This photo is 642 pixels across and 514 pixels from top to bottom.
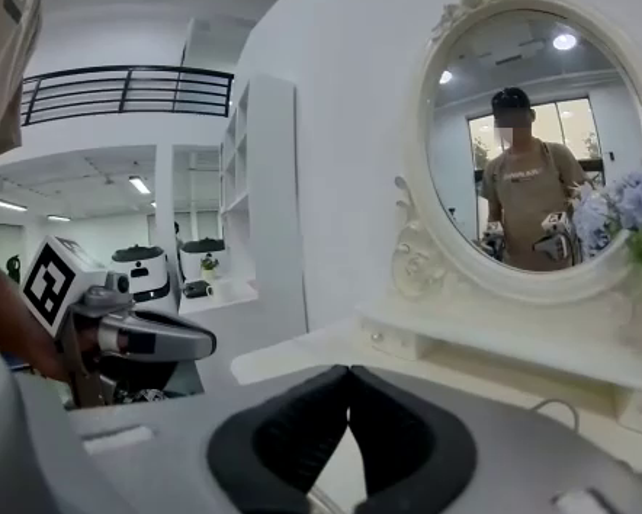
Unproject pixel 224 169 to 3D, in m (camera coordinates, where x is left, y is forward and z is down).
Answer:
(0.755, 1.584, -0.670)

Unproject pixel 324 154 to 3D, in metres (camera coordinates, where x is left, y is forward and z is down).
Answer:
(-0.009, 0.874, -0.431)

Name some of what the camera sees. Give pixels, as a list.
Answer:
- oval mirror [529, 148]

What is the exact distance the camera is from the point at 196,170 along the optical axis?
11.045ft

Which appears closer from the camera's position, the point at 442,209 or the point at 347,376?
the point at 347,376

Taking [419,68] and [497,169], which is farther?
[419,68]

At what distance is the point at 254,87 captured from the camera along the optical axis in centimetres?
96.9

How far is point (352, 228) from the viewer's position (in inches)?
29.91

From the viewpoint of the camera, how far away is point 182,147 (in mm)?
2511

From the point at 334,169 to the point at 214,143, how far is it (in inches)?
104.25

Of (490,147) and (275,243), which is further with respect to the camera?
(275,243)

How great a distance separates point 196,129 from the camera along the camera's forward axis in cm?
251.4

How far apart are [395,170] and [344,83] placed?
1.525 ft

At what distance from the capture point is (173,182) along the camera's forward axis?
2.460 meters

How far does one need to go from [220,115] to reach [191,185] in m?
1.260

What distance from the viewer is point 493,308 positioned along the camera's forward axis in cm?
35.9

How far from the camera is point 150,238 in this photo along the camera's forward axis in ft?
7.985

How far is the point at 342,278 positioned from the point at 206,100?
337.6 cm
